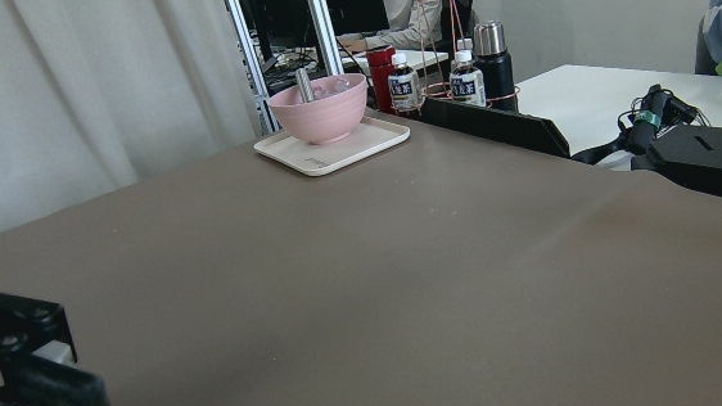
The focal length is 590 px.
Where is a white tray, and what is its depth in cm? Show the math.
Location: (315, 159)
Edge pixels: (272, 157), (408, 135)
Span in the image = sqrt((408 - 272)^2 + (157 - 135)^2) = 138 px
Real span ≈ 26.4 cm
Distance = focal length * real span / span in the image = 590 * 26.4 / 138 = 112.9 cm
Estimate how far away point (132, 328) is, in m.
0.694
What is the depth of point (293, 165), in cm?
106.5
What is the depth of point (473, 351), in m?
0.527
